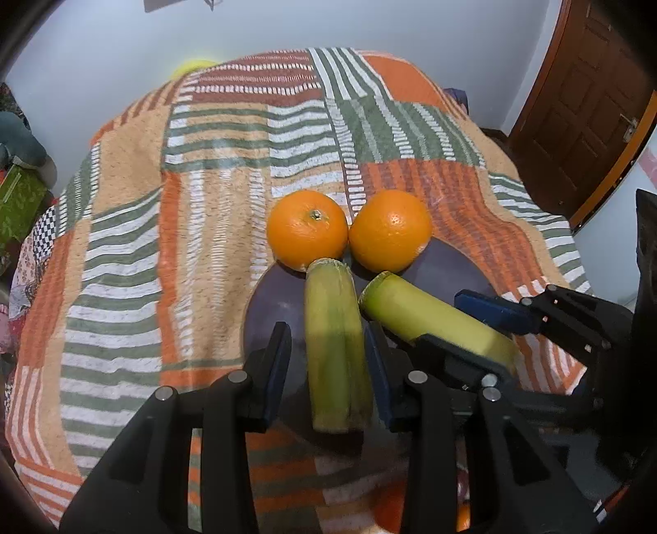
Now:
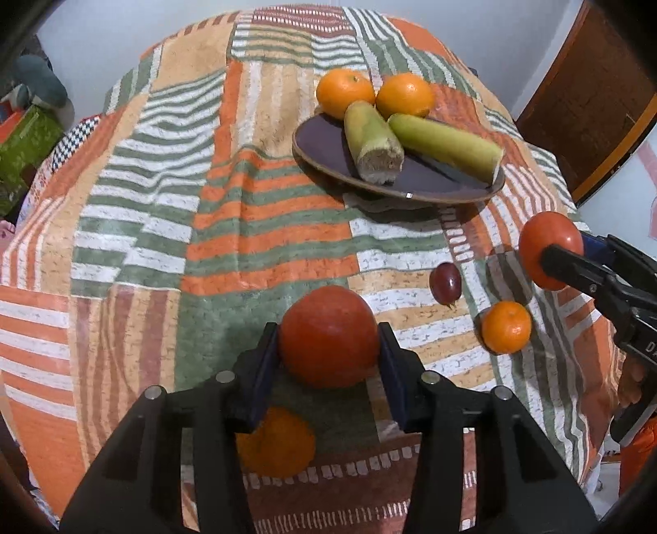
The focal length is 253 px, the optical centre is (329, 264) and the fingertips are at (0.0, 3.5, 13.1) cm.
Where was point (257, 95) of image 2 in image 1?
[199, 233]
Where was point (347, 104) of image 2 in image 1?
[307, 263]
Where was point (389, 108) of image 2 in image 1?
[366, 259]
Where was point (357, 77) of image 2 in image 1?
[318, 211]
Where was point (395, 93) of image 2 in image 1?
[374, 233]
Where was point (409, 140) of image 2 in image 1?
[394, 328]
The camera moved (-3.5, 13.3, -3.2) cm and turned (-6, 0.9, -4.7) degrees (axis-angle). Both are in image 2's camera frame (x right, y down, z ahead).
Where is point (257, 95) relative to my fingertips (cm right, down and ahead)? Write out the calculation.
Match in image 1: (199, 233)
Lens distortion: too large to triangulate
Estimated depth ≈ 22.9 cm
Right of the camera ≈ -8.1 cm
Down from the camera ≈ -19.0 cm
Offset = (right, down, depth) - fingertips = (-8.1, -19.0, 22.9) - (0.0, 3.5, 13.1) = (-8.1, -22.5, 9.8) cm
If I closed now, would that point be between the fingertips? no
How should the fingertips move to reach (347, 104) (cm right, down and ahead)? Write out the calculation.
Match in image 1: (307, 263)
Lens distortion: too large to triangulate
Estimated depth ≈ 21.1 cm
Right of the camera ≈ 1.7 cm
Down from the camera ≈ -15.6 cm
Offset = (right, down, depth) - fingertips = (1.7, -15.6, 21.1) - (0.0, 3.5, 13.1) = (1.7, -19.1, 8.0) cm
If I closed now, would that point be between the fingertips? no
